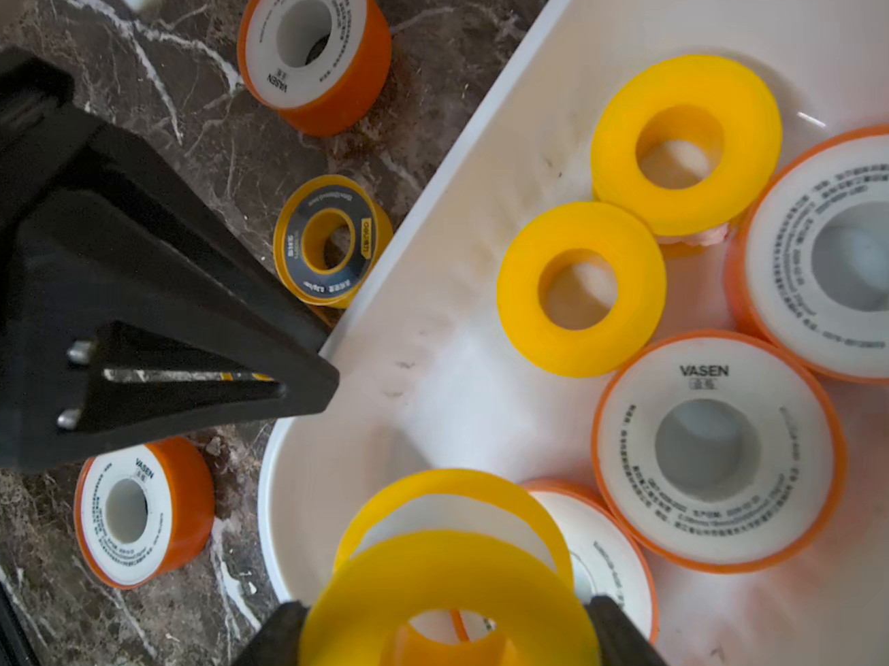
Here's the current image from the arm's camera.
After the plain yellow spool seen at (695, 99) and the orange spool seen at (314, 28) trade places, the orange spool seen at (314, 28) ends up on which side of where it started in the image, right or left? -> right
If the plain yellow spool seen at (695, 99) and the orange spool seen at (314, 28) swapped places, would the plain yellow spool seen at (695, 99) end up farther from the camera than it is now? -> yes
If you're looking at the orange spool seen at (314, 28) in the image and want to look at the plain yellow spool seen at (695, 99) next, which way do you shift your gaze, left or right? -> right
